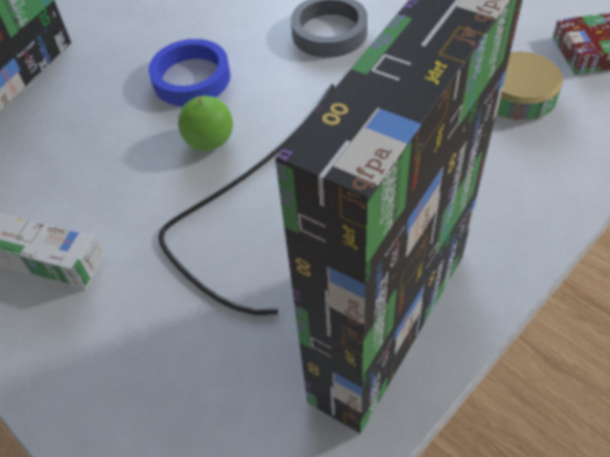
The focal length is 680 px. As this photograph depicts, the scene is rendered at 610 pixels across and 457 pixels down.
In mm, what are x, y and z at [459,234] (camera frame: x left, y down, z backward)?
(-133, 5, -594)

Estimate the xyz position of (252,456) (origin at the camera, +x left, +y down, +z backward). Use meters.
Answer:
(0.043, 0.187, -0.565)

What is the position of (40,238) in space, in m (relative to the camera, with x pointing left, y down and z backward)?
(0.259, 0.010, -0.662)

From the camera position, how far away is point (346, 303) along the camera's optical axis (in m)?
0.410

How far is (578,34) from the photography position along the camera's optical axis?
81.0 centimetres

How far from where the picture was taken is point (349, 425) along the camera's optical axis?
569 mm

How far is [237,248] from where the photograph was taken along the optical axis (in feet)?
2.259

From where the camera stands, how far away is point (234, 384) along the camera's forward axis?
0.603 meters

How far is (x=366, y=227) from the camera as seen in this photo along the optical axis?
33.7cm

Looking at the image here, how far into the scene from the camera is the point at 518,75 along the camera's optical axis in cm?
76.4

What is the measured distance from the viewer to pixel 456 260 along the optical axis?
2.106ft

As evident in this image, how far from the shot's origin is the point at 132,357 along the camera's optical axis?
0.623m
